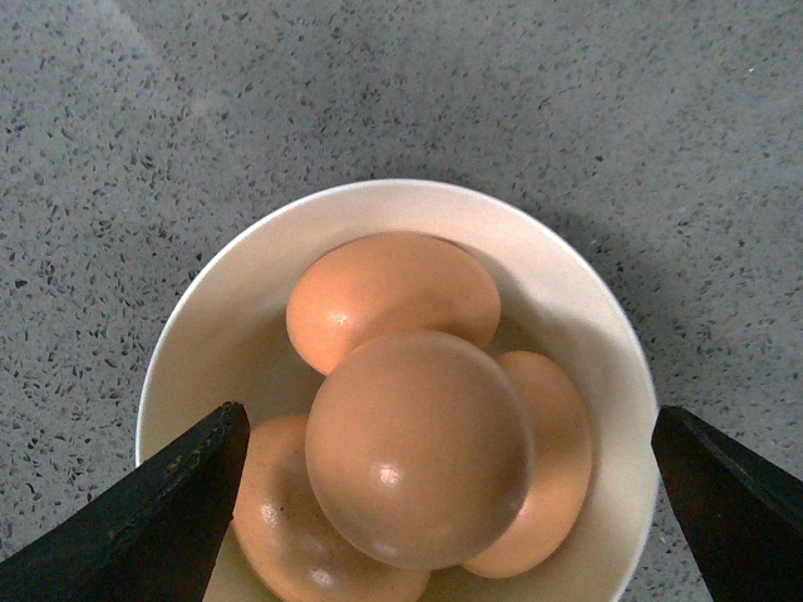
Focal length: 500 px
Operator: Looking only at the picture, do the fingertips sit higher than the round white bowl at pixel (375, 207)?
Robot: No.
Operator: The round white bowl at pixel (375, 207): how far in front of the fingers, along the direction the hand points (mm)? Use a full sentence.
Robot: The forward offset of the round white bowl at pixel (375, 207) from the gripper's fingertips along the gripper's pointing direction is 46 mm.
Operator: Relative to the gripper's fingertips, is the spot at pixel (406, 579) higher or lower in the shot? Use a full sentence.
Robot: The spot at pixel (406, 579) is lower in the shot.
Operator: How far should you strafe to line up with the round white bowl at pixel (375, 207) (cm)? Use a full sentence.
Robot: The lateral move that lines the hand up with the round white bowl at pixel (375, 207) is 1.5 cm left.
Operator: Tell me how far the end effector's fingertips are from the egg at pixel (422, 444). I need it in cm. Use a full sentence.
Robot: The gap from the gripper tips to the egg at pixel (422, 444) is around 2.1 cm.
